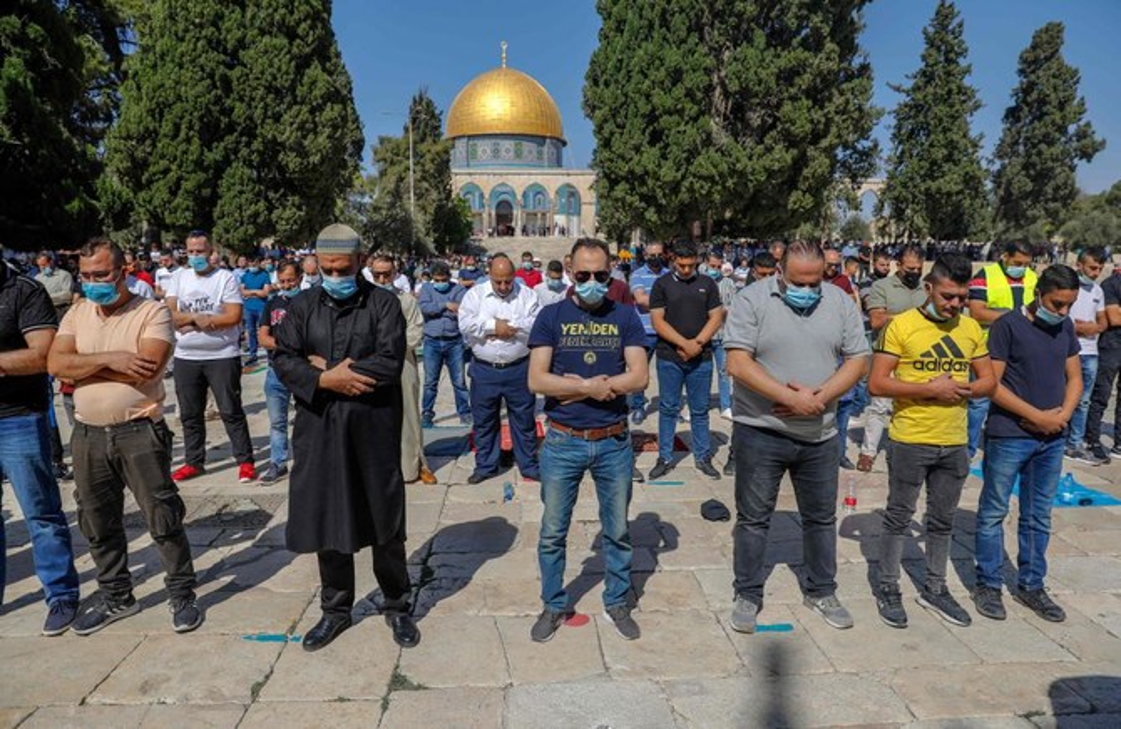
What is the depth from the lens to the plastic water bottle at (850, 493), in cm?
559.0
